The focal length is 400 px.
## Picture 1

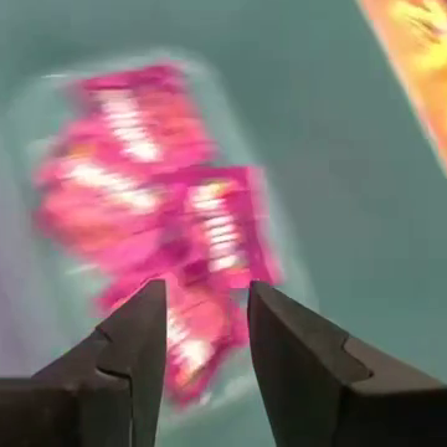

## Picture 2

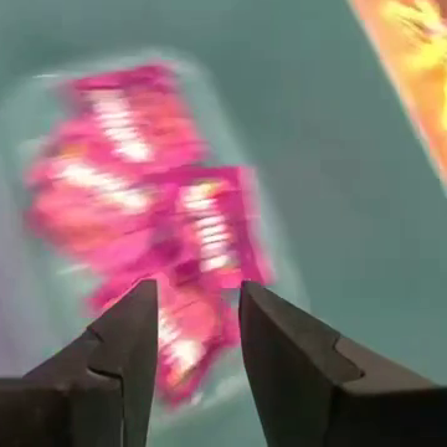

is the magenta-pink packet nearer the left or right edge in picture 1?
left
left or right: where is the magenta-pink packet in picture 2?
left
